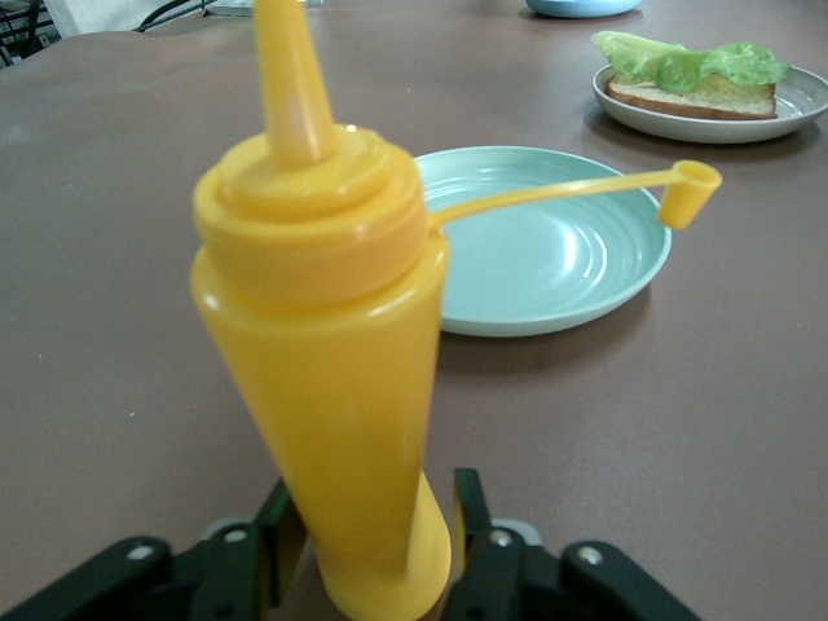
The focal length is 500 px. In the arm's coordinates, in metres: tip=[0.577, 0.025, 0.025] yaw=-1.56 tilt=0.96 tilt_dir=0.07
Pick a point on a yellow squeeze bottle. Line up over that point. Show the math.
Yellow squeeze bottle: pixel (320, 264)
Going straight down, the gripper lands at: (384, 494)
Error right in the picture ~ 0.007 m, ignoring height (the point only appears left of the landing spot because of the viewpoint)
Error up in the picture ~ -0.027 m, ignoring height (the point only appears above the landing spot because of the viewpoint)
Picture right, in the arm's axes = (cos(yaw), sin(yaw)) = (cos(-1.56), sin(-1.56)) = (0.011, -1.000)
Picture up, in the arm's axes = (-sin(yaw), cos(yaw)) = (1.000, 0.011)
Move = error right * picture right + error up * picture up = 0.007 * (0.011, -1.000) + (-0.027) * (1.000, 0.011) = (-0.027, -0.007) m
Target = tip + move = (0.577, 0.025) + (-0.027, -0.007) = (0.550, 0.018) m
Distance to move = sqrt((-0.027)**2 + (-0.007)**2) = 0.028 m
Lined up before moving (within 0.02 m)? 0.028 >= 0.02, so no
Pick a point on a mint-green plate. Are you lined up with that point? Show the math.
Mint-green plate: pixel (547, 265)
Going straight down, the gripper lands at: (384, 494)
Error right in the picture ~ 0.088 m
Error up in the picture ~ 0.155 m
Picture right, in the arm's axes = (cos(yaw), sin(yaw)) = (cos(-1.56), sin(-1.56)) = (0.011, -1.000)
Picture up, in the arm's axes = (-sin(yaw), cos(yaw)) = (1.000, 0.011)
Move = error right * picture right + error up * picture up = 0.088 * (0.011, -1.000) + 0.155 * (1.000, 0.011) = (0.156, -0.086) m
Target = tip + move = (0.577, 0.025) + (0.156, -0.086) = (0.733, -0.061) m
Distance to move = sqrt(0.156**2 + (-0.086)**2) = 0.178 m
Lined up (within 0.02 m)? 0.178 >= 0.02, so no
